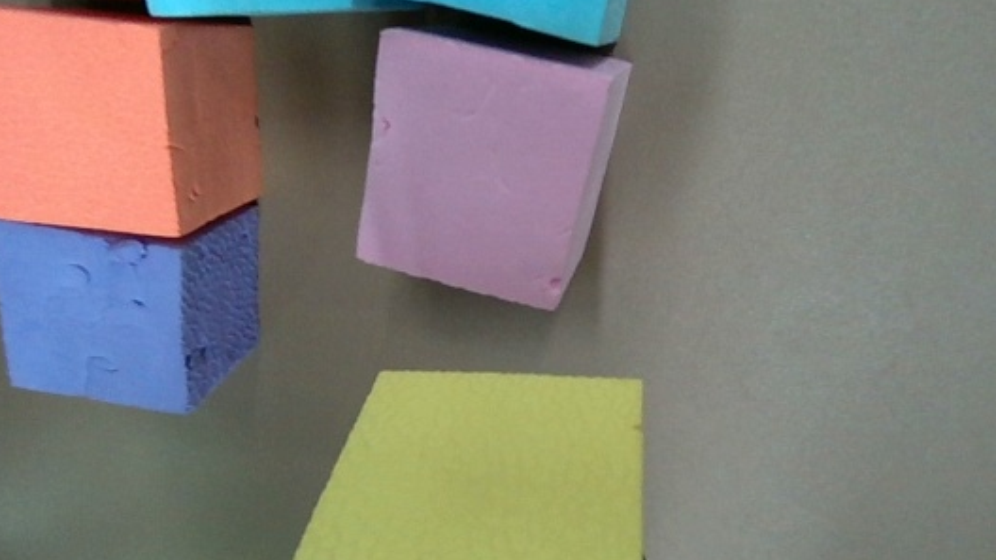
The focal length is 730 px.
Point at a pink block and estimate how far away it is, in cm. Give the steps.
Position in the image: (495, 136)
Edges: (459, 285), (507, 47)
Span in the image = sqrt((507 - 459)^2 + (285 - 47)^2) = 243 px
Physical span ≈ 6.4 cm
Distance from the camera = focal length * physical span / span in the image = 730 * 6.4 / 243 = 19.2 cm
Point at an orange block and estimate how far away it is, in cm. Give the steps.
Position in the image: (112, 123)
Edges: (93, 228), (106, 15)
Span in the image = sqrt((106 - 93)^2 + (228 - 15)^2) = 213 px
Physical span ≈ 6.0 cm
Distance from the camera = focal length * physical span / span in the image = 730 * 6.0 / 213 = 20.6 cm
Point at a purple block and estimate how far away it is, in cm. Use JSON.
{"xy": [134, 321], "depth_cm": 23.0}
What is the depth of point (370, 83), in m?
0.25
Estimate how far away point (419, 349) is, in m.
0.28
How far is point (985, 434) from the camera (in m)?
0.25
